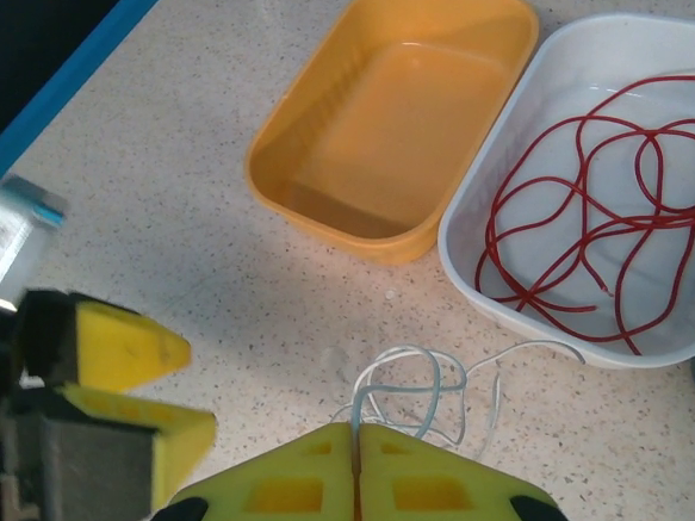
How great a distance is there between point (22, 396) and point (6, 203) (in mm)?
66

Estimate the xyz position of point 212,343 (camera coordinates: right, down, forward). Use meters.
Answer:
(-0.109, 0.067, 0.375)

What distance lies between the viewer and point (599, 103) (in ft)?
1.237

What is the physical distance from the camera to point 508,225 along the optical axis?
0.353 m

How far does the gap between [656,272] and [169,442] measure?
31.6 cm

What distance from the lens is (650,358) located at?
9.33 inches

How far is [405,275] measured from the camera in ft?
1.186

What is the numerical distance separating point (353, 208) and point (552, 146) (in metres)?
0.167

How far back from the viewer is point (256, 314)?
37.7 cm

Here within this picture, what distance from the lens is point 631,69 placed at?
1.181ft

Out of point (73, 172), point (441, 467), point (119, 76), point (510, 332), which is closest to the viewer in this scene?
point (441, 467)

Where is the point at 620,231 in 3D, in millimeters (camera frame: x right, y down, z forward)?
(192, -20, 326)

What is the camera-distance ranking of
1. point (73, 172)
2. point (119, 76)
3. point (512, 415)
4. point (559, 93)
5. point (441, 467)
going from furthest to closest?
point (119, 76), point (73, 172), point (559, 93), point (512, 415), point (441, 467)

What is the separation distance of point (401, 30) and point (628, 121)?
0.212 metres

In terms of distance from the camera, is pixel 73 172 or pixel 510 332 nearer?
pixel 510 332

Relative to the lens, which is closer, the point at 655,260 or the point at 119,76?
the point at 655,260

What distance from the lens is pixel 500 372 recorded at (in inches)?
12.47

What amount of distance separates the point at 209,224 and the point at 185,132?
0.391 ft

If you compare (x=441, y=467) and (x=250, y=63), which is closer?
(x=441, y=467)

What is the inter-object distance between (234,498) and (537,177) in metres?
0.357

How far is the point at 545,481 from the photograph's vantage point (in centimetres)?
28.4

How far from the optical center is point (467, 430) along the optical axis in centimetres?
30.6

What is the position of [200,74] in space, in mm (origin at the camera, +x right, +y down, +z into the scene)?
(-159, -202, 511)
